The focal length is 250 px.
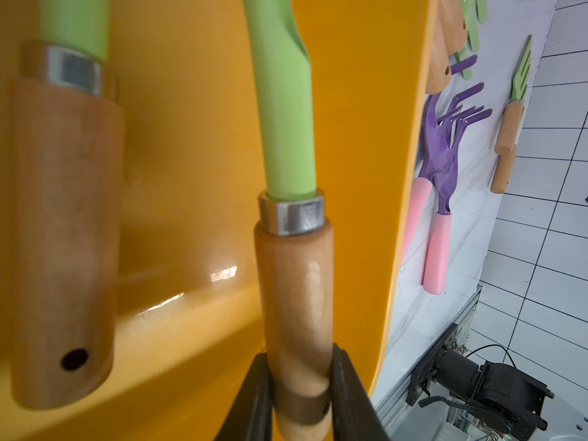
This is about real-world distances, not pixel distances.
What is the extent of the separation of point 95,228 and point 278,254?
52 mm

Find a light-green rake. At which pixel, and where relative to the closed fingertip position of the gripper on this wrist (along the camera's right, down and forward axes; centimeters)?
[288,114], offset (-0.2, -7.3, -4.0)

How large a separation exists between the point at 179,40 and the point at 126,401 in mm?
135

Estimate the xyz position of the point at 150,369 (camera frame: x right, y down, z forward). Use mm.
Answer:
(-63, 61, 109)

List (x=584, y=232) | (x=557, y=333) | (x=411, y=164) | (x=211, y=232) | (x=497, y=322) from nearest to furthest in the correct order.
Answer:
(x=411, y=164) < (x=211, y=232) < (x=584, y=232) < (x=557, y=333) < (x=497, y=322)

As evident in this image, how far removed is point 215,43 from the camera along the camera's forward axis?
0.306ft

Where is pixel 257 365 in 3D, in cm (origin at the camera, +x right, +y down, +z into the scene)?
(-1.2, 4.6, 8.3)

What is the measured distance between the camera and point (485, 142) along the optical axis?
0.375 meters

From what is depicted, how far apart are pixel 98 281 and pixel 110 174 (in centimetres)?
2.9

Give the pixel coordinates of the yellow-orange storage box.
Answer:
(364, 153)

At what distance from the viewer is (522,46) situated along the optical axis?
382 millimetres

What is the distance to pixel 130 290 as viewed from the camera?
96 mm

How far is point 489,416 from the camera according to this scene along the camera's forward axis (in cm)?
36.6

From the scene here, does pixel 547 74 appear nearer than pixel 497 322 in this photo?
Yes

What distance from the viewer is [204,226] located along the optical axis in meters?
0.110

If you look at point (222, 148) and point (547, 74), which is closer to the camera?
point (222, 148)

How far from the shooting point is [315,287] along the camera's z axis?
0.067 meters

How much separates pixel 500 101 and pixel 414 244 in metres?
0.275

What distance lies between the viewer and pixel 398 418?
1.364 ft
